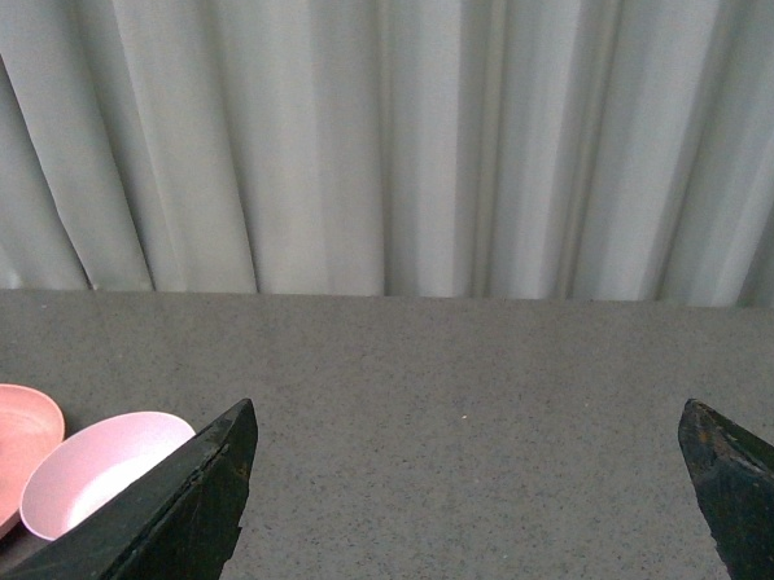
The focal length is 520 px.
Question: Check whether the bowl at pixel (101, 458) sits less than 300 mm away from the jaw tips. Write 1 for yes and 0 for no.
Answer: 0

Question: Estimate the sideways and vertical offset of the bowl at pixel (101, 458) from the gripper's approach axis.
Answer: 270 mm left; 262 mm down

